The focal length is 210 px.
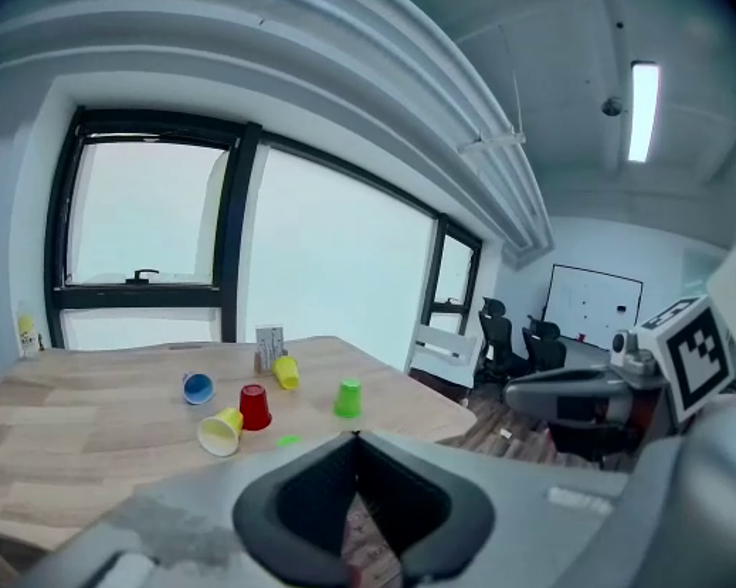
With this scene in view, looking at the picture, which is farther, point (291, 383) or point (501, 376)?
point (501, 376)

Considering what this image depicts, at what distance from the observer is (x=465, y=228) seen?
2242 mm

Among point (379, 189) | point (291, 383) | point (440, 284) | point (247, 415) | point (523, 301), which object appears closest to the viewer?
point (247, 415)

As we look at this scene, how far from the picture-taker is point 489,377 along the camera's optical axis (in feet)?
7.837

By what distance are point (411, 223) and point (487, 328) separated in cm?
139.0

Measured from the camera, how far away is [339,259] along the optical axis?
1.410 meters

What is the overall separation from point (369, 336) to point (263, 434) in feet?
4.484

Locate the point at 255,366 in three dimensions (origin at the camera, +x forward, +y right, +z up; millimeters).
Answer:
(562, -334, -212)

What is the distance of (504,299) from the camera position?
2.707 meters

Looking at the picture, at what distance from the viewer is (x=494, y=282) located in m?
2.407

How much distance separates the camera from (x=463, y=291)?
8.389 ft

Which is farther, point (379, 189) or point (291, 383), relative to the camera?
point (379, 189)

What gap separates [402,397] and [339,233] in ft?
3.639

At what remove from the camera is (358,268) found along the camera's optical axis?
1.517 metres

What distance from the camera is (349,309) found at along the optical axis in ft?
4.960

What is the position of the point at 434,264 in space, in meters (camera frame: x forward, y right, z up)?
(1.987, 0.622, 0.284)

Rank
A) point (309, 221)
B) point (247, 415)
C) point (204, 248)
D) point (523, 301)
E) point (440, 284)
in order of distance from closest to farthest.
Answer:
1. point (247, 415)
2. point (204, 248)
3. point (309, 221)
4. point (440, 284)
5. point (523, 301)

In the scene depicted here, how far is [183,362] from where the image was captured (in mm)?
507

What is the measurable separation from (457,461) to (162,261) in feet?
4.144

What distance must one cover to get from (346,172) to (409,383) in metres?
1.279

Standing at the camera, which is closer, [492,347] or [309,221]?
[309,221]

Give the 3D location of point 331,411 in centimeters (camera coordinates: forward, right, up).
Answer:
(45.0, -8.4, -27.6)

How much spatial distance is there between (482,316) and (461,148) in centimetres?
166.6
